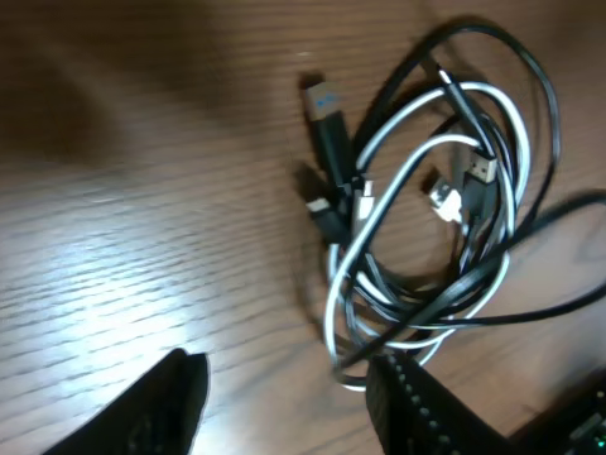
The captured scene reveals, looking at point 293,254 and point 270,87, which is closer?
point 270,87

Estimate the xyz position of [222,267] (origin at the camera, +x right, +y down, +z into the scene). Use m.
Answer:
(-0.032, 0.016, 0.162)

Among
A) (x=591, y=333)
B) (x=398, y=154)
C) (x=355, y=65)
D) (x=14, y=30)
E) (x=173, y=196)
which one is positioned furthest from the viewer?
(x=591, y=333)

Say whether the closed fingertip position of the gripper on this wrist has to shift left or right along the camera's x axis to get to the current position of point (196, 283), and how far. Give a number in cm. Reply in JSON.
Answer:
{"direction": "left", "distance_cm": 3.7}

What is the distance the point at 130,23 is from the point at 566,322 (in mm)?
379

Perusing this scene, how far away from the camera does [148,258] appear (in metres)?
0.14

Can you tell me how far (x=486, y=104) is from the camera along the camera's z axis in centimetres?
21.1

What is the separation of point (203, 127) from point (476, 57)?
13.8cm

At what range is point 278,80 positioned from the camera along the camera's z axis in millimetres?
149

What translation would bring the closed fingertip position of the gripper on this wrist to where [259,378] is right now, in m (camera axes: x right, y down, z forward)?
(-0.016, 0.037, 0.096)

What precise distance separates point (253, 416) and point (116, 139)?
14.2cm

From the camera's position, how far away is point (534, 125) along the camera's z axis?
238mm

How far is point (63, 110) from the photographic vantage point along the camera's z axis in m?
0.12

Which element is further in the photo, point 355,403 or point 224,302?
point 355,403

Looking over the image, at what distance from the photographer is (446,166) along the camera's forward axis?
0.21m

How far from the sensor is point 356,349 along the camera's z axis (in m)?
0.22

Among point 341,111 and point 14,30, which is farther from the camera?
point 341,111

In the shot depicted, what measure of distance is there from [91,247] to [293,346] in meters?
0.10

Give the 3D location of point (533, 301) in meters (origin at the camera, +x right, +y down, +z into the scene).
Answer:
(0.169, 0.054, 0.305)

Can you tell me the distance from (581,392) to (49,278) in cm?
48.8

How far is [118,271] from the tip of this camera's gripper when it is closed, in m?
0.08

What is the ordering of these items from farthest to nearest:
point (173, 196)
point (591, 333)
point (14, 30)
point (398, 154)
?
point (591, 333)
point (398, 154)
point (173, 196)
point (14, 30)

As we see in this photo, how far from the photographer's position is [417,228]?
214 mm

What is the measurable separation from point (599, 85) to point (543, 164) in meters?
0.06

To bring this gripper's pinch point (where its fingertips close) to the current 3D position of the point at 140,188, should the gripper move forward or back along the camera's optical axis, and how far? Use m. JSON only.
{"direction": "forward", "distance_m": 0.041}

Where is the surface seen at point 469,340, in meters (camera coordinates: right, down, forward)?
(0.110, 0.075, 0.276)

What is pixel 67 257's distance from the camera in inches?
5.14
